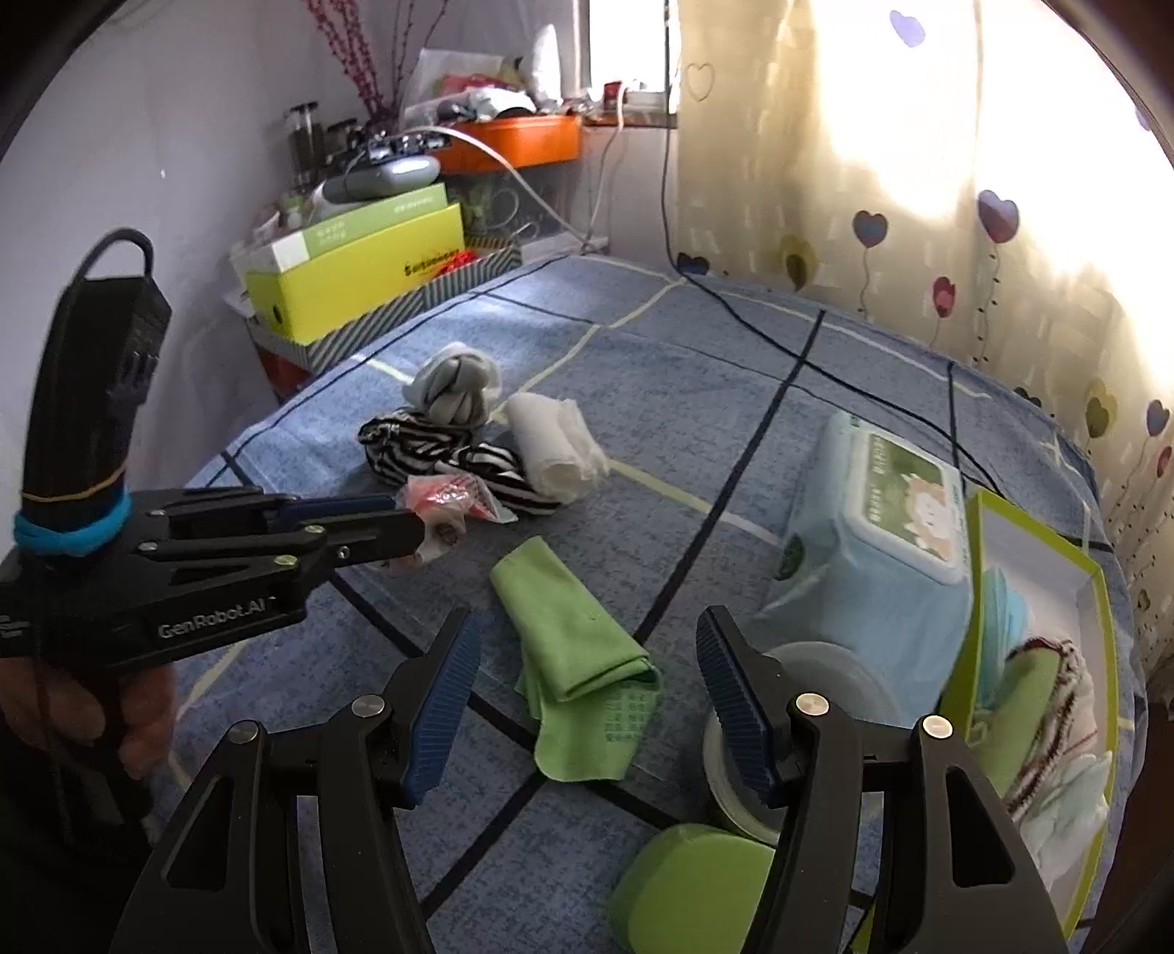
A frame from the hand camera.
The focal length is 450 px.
Input: I'd like to know the width of the green cloth at (x=588, y=680).
Output: 51 mm
